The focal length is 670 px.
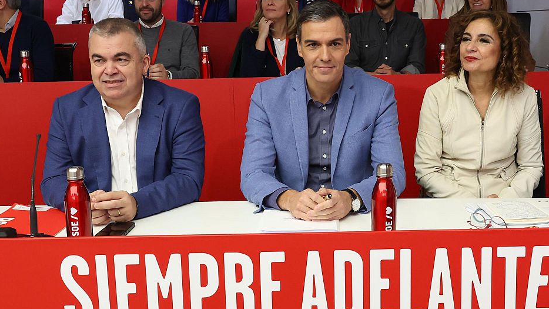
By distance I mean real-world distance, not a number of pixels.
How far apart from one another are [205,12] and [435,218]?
4.56m

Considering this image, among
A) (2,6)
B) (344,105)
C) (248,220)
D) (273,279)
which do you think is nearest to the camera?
(273,279)

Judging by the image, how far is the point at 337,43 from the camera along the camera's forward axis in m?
2.23

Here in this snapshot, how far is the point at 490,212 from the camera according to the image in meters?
1.76

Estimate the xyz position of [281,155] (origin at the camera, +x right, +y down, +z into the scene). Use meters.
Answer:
(0.02, 0.00, 2.30)

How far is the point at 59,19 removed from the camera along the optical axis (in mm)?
6162

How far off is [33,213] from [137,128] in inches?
28.0

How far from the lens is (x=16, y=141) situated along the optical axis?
3.46m

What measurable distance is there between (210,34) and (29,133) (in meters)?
1.92

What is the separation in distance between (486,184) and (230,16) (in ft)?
13.4

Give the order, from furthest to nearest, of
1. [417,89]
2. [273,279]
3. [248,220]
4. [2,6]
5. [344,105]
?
[2,6] > [417,89] > [344,105] > [248,220] > [273,279]

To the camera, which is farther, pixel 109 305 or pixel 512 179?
pixel 512 179

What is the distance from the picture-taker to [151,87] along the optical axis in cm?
232

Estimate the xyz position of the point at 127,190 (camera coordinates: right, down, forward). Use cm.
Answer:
(-51, 13, 235)

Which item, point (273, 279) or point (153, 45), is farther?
point (153, 45)

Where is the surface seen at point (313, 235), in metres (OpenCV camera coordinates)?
(0.09, 0.18, 1.46)

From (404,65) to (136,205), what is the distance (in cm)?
314

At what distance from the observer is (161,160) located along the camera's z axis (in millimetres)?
2291

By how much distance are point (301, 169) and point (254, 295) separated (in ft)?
2.77

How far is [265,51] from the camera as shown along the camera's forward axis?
4.20 meters

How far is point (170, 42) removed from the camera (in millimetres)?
4321

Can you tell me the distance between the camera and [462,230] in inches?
56.8

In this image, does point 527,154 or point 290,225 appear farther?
point 527,154
